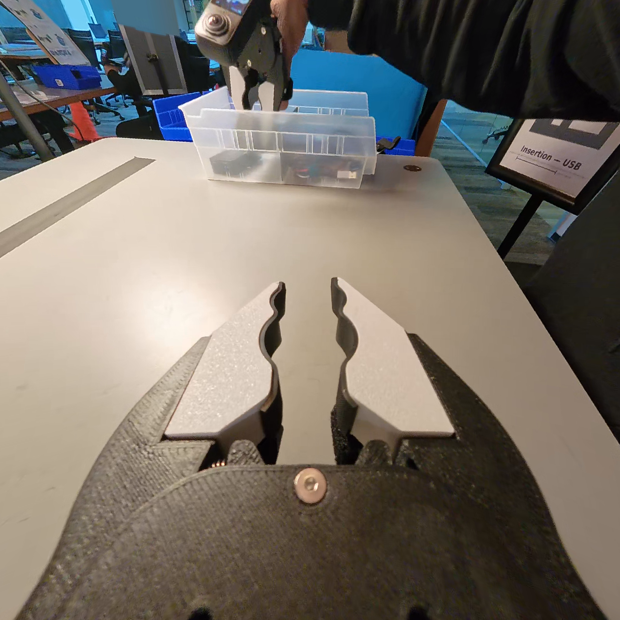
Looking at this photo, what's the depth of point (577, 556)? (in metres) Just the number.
0.13

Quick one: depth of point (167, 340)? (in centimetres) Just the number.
22

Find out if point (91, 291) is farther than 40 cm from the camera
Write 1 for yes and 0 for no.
0

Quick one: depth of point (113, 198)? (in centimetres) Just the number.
40

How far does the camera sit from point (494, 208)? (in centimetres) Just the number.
231

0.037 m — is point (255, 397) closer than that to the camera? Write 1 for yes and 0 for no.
0

